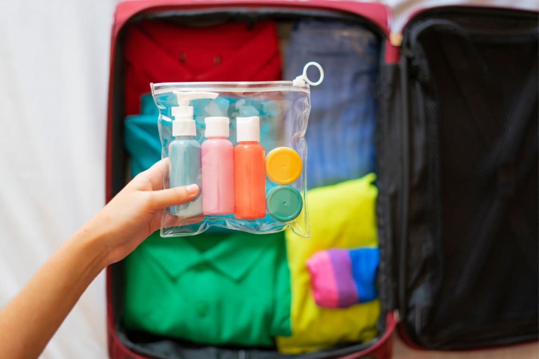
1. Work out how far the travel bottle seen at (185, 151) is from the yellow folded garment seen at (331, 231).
The distance is about 350 mm.
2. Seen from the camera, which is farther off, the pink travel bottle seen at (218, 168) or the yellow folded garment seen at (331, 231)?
The yellow folded garment, I'd say.
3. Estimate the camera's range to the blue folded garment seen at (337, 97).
The camera is 980 mm from the blue folded garment seen at (337, 97).
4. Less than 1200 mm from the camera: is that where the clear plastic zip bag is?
Yes
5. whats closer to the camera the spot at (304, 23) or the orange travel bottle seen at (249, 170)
The closer one is the orange travel bottle seen at (249, 170).
